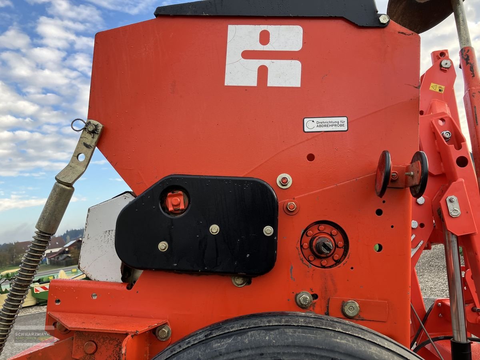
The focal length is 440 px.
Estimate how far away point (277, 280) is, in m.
0.766
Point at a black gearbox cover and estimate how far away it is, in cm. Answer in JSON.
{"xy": [196, 223], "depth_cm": 75.9}
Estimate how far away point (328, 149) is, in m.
0.782
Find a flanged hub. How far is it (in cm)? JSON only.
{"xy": [324, 244], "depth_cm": 74.6}
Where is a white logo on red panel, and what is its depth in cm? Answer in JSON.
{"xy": [252, 42], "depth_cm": 81.2}
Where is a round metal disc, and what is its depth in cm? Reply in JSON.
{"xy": [383, 173], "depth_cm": 70.4}
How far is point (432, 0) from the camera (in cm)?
100.0
